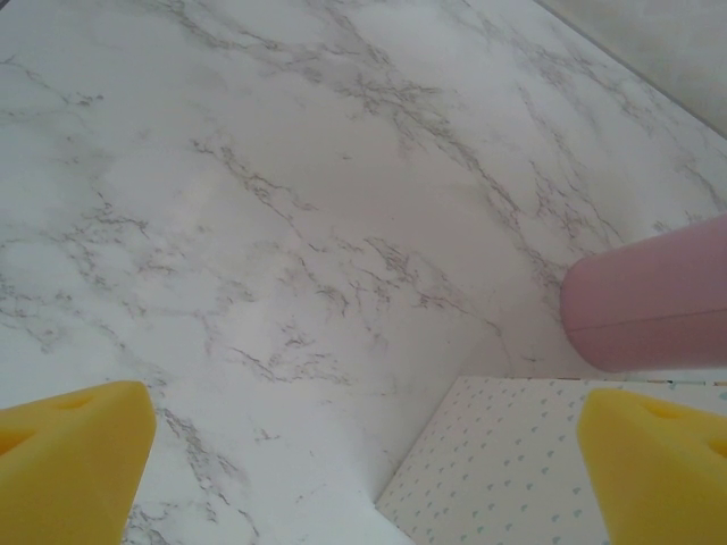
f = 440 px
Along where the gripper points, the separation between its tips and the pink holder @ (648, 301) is 7.6 in.
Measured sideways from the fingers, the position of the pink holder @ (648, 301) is 7.7 in right.
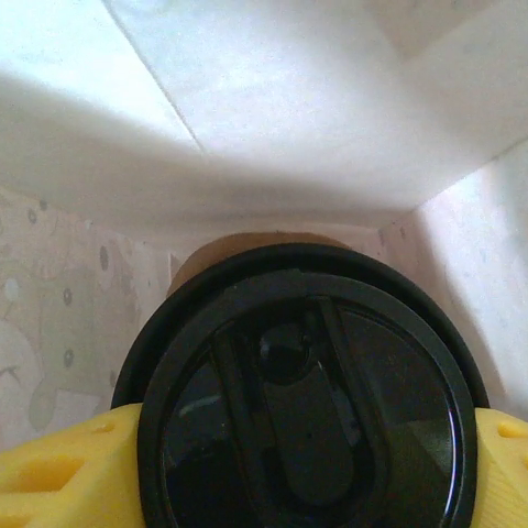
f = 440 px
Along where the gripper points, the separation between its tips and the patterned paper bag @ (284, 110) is 0.5 in.
